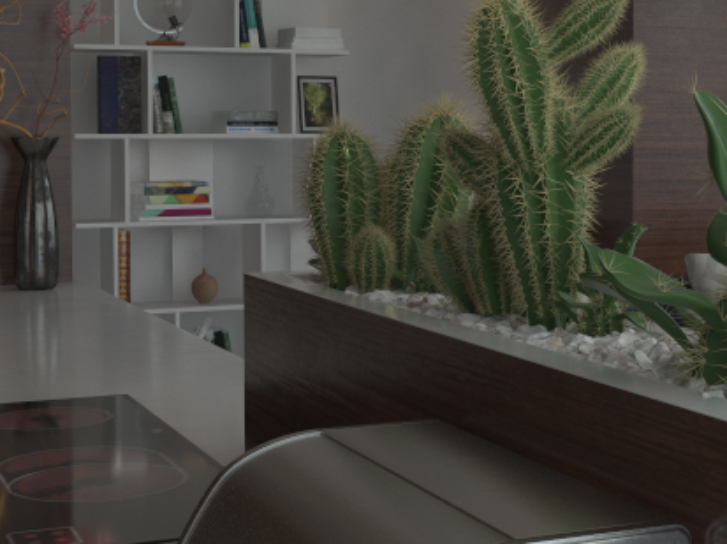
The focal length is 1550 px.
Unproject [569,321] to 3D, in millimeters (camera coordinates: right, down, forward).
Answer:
(157, 38, 1184)

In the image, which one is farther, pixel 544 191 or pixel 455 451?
pixel 544 191

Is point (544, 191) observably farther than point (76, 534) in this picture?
No

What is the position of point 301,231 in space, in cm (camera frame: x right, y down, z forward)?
(-27, -18, 699)

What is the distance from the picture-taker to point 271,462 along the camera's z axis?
104 cm

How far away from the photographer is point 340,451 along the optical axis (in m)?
1.03

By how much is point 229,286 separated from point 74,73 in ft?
3.69

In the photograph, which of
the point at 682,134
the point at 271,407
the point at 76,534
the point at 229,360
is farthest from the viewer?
the point at 682,134

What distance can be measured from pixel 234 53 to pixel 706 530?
6001mm

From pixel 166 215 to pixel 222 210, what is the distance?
403 mm

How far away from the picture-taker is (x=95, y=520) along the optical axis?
1447mm

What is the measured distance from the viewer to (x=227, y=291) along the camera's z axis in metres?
6.94

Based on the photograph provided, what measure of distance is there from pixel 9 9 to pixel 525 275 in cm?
270

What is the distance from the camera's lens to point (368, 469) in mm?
975

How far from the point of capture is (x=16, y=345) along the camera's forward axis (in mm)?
2649

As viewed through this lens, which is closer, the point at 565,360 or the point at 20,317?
the point at 565,360

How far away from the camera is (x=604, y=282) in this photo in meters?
0.92

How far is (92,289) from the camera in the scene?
357cm

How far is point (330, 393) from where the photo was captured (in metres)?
1.40

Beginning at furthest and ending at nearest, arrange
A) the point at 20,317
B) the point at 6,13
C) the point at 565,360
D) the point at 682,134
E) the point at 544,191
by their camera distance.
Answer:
the point at 682,134 > the point at 6,13 > the point at 20,317 > the point at 544,191 > the point at 565,360

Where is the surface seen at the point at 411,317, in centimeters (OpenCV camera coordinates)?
(4, 4, 124)

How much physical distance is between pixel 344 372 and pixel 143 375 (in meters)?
0.99

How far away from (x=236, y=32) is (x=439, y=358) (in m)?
5.51
